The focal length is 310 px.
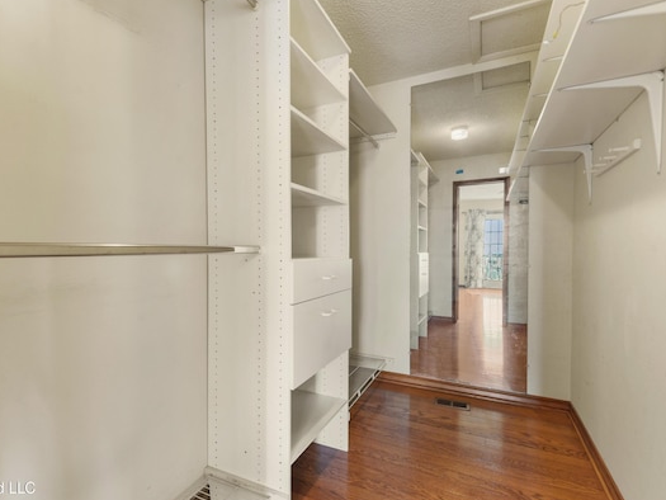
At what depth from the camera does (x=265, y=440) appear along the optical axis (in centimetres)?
117

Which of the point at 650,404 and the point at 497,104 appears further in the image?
the point at 497,104

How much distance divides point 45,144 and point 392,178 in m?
2.14

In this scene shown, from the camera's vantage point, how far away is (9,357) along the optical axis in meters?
0.74

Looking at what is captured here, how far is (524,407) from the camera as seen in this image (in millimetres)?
2137

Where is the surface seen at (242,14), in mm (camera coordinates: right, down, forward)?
(-346, -901, 1167)

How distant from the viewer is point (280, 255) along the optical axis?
1.13m

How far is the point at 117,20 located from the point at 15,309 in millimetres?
889

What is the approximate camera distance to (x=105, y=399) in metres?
0.94

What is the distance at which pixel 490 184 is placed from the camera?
8.41 ft

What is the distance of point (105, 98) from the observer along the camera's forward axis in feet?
3.04

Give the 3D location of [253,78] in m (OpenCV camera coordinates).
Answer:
(-0.30, -0.64, 1.15)

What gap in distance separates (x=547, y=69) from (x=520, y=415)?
79.0 inches

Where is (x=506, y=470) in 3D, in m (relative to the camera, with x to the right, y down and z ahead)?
(0.83, 1.06, 1.54)

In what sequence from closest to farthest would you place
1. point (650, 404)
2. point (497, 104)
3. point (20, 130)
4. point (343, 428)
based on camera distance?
point (20, 130) → point (650, 404) → point (343, 428) → point (497, 104)

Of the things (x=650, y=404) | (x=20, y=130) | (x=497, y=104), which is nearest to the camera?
(x=20, y=130)

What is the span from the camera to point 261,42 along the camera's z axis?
3.70ft

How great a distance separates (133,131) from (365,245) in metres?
1.90

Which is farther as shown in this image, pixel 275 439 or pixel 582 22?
pixel 275 439

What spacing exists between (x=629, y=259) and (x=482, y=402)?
1.41m

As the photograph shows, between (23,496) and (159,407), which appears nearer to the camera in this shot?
(23,496)

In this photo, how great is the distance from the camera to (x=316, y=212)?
66.4 inches

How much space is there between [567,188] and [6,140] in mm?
2645
